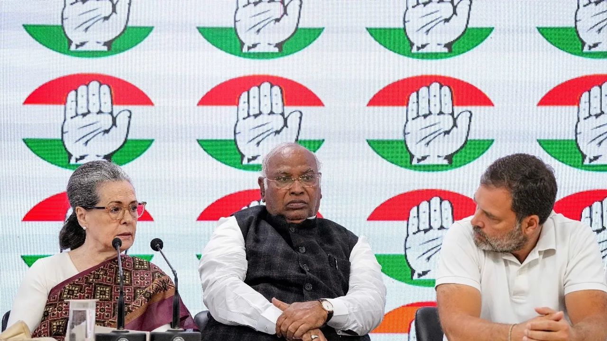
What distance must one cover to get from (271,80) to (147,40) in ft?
2.26

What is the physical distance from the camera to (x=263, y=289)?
19.7 feet

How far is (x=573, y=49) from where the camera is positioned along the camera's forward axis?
7.47m

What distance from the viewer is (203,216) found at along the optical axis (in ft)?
24.2

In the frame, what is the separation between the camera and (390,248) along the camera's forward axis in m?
7.41

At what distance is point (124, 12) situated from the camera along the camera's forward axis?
7.30 meters

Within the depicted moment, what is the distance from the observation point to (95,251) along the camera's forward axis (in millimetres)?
5984

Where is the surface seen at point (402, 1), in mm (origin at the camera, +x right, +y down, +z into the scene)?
(532, -907, 7441)

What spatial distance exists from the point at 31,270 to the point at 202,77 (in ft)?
6.32

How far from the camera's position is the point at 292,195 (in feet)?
21.0

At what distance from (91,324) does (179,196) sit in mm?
3212

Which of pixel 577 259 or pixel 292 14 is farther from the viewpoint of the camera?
pixel 292 14

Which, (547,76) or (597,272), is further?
(547,76)

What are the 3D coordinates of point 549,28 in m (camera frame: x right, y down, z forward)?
(1.32, -0.76, 7.46)

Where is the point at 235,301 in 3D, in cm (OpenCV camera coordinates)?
(-28, 54, 574)

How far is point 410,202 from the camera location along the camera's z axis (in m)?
7.42

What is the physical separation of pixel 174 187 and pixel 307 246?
51.1 inches

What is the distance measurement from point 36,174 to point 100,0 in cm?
98

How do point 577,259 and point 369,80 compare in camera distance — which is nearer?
point 577,259

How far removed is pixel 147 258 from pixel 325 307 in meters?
1.91

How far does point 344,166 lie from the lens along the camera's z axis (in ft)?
24.2
